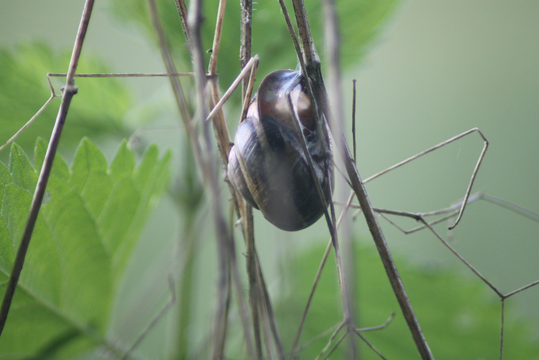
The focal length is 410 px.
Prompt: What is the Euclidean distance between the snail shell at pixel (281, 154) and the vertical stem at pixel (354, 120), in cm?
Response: roughly 1.2 centimetres

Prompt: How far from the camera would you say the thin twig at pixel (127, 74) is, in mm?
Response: roughly 60 millimetres

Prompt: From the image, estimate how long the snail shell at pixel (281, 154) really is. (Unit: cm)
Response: roughly 2.2 centimetres

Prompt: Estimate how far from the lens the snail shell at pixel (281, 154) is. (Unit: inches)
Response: roughly 2.2 inches

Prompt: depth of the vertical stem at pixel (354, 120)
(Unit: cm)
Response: roughly 5.8 centimetres

